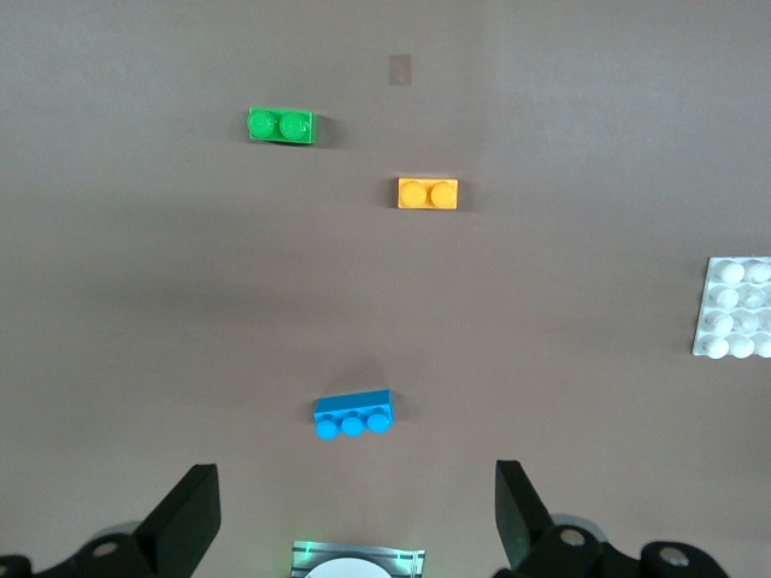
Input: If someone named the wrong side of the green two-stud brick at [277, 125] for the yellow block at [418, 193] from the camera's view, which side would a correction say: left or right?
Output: right
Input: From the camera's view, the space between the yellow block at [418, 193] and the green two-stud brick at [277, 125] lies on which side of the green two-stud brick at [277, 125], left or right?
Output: right
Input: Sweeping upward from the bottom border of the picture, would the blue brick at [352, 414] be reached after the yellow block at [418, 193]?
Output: no
